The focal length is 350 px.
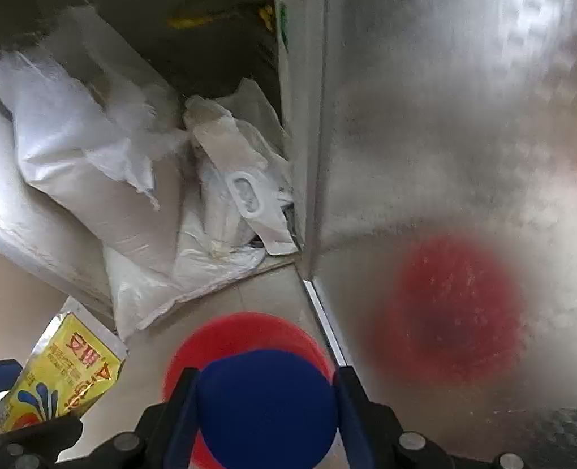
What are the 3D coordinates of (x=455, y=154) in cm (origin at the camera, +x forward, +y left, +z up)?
(14.0, -7.5, 3.8)

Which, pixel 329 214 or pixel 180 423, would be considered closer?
pixel 180 423

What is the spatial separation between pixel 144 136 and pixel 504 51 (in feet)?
1.111

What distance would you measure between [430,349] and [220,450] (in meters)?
0.193

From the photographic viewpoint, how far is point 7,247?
285 millimetres

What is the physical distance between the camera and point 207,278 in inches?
21.48

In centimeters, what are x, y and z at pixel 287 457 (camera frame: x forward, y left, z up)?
(8.9, 0.0, -6.7)

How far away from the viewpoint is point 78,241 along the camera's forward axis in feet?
1.516

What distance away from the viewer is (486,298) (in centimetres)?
15.0

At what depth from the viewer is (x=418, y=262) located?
0.707 ft

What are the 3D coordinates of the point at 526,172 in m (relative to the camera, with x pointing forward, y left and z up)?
(0.101, -0.085, 0.025)

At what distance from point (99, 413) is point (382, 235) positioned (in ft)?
2.152

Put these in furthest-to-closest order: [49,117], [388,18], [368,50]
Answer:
[49,117], [368,50], [388,18]

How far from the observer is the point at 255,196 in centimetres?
48.1

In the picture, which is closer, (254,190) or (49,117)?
(49,117)

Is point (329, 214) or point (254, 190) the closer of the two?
point (329, 214)

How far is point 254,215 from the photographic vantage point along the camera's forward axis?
48.9cm

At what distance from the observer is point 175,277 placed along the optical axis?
0.540m

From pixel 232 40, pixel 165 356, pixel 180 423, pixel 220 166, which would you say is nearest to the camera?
pixel 180 423

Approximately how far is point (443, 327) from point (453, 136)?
126mm

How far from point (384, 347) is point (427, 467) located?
298 millimetres

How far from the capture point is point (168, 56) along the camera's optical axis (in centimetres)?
36.9

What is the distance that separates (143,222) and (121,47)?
242mm
